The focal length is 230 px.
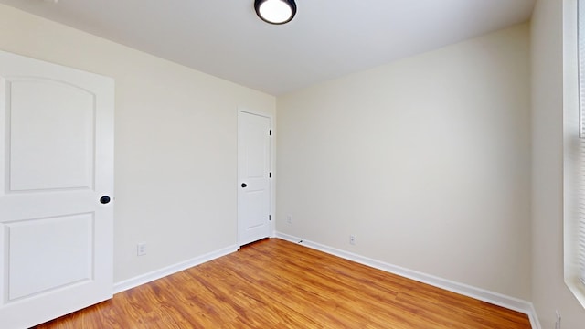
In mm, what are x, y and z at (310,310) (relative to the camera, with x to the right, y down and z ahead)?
(153, 1253, 1947)

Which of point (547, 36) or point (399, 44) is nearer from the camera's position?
point (547, 36)

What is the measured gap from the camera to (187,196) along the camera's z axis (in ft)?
9.12

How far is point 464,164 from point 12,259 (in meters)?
3.82

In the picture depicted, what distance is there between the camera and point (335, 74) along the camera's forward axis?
299 centimetres

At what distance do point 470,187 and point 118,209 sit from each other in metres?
3.40

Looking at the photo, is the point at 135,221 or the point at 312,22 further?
the point at 135,221

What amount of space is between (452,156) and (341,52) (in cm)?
154

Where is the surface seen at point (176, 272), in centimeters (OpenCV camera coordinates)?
(-133, 125, 262)

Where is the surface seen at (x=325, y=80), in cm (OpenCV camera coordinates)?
(47, -119, 322)

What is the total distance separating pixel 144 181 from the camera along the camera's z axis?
2416 mm

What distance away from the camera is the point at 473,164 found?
2.13m

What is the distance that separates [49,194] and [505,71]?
3.94m

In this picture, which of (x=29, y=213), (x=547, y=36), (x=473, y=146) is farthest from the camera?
(x=473, y=146)

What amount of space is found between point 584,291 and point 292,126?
319 cm

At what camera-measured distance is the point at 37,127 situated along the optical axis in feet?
5.78

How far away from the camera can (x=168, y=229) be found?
2.61 m

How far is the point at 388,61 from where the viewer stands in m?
2.61

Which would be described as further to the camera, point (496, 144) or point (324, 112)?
point (324, 112)

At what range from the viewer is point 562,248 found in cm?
119

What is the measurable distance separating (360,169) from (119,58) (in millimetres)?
2892

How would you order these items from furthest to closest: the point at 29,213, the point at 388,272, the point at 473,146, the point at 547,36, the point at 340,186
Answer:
1. the point at 340,186
2. the point at 388,272
3. the point at 473,146
4. the point at 29,213
5. the point at 547,36

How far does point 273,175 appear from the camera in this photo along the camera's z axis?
3.91 metres
